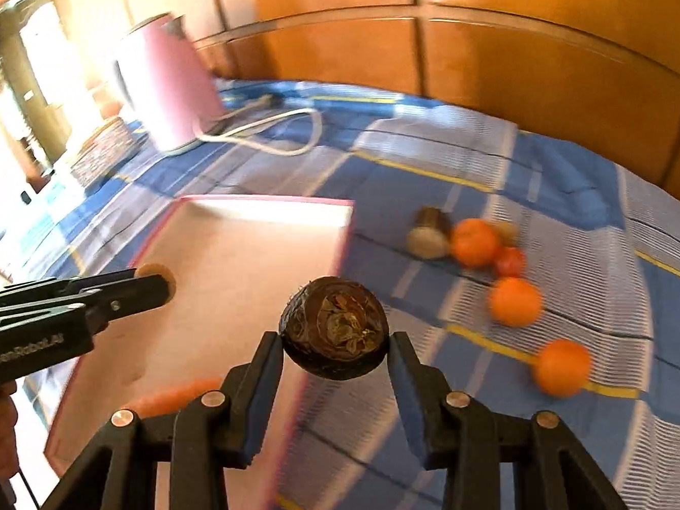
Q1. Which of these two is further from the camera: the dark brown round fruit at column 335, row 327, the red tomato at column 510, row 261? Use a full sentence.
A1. Measured from the camera, the farther of the dark brown round fruit at column 335, row 327 and the red tomato at column 510, row 261 is the red tomato.

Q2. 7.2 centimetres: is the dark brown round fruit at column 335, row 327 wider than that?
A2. nope

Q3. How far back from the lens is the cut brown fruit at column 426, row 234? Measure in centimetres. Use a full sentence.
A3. From the lens, the cut brown fruit at column 426, row 234 is about 22.6 centimetres away.

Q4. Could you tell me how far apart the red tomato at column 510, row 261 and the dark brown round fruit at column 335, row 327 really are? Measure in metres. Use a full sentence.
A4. Measured in 3D, the distance from the red tomato at column 510, row 261 to the dark brown round fruit at column 335, row 327 is 0.157 metres.

